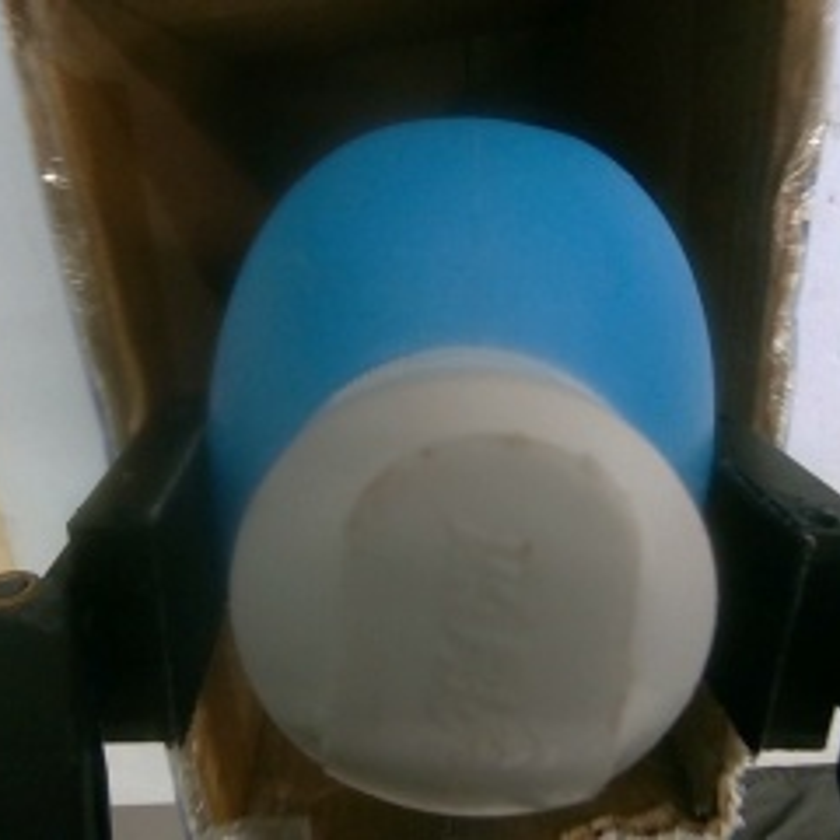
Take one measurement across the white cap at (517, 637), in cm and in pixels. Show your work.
Physical size ≈ 4.2 cm
Edges: (307, 427), (636, 757)
Size in pixels = √((636 - 307)² + (757 - 427)²) = 466 px
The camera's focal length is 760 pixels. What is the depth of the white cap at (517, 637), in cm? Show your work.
Distance = focal length × physical size / size in pixels = 760 × 4.2 / 466 = 6.8 cm
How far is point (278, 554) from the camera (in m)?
0.066
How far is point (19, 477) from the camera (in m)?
0.296
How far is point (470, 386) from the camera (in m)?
0.064
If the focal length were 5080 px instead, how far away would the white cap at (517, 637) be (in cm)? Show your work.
Distance = focal length × physical size / size in pixels = 5080 × 4.2 / 466 = 45.8 cm
